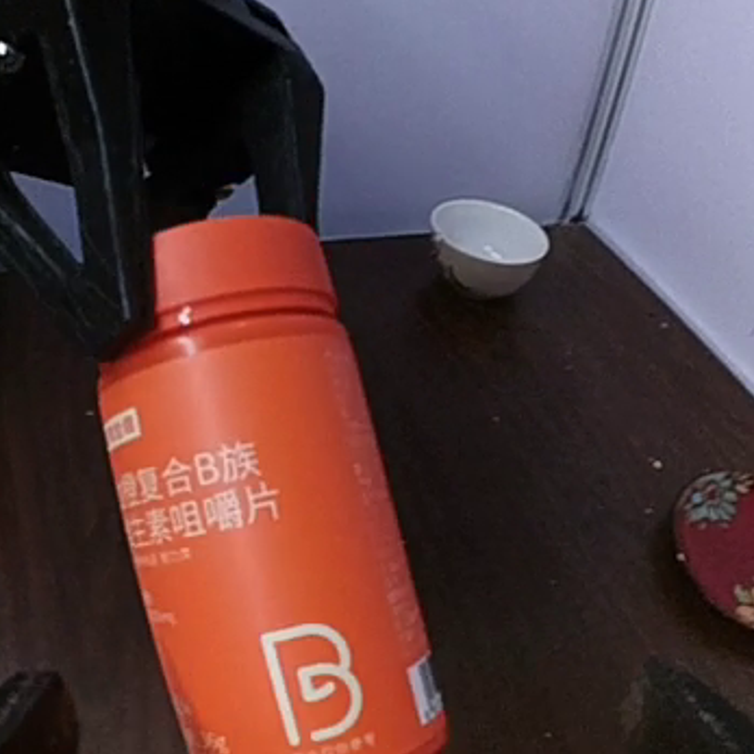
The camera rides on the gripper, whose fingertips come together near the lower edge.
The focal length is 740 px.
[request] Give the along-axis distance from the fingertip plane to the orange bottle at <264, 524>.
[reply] 3.0 cm in the pointing direction.
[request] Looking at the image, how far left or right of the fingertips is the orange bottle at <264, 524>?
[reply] Something like 1.4 cm left.
